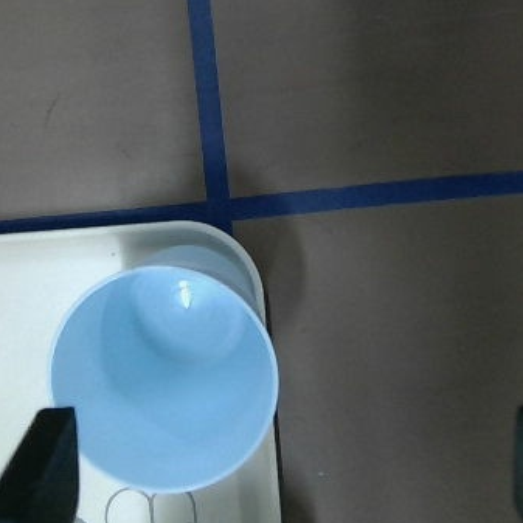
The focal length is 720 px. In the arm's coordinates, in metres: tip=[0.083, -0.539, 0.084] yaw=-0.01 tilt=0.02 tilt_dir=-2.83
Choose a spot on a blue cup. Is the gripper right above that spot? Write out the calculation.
Blue cup: pixel (162, 357)
Going straight down, the gripper lands at: (284, 273)
Offset right in the image ≈ -0.049 m
Offset up in the image ≈ -0.033 m
Image right, in the arm's axes = (cos(yaw), sin(yaw)) = (cos(-0.01), sin(-0.01)) = (1.000, -0.010)
Image up, in the arm's axes = (-sin(yaw), cos(yaw)) = (0.010, 1.000)
Move = offset right × image right + offset up × image up = -0.049 × (1.000, -0.010) + (-0.033) × (0.010, 1.000) = (-0.049, -0.033) m
New position = tip + move = (0.083, -0.539) + (-0.049, -0.033) = (0.034, -0.572) m
Distance to move = √((-0.049)² + (-0.033)²) = 0.059 m
Lined up (within 0.02 m)? 0.059 ≥ 0.02, so no
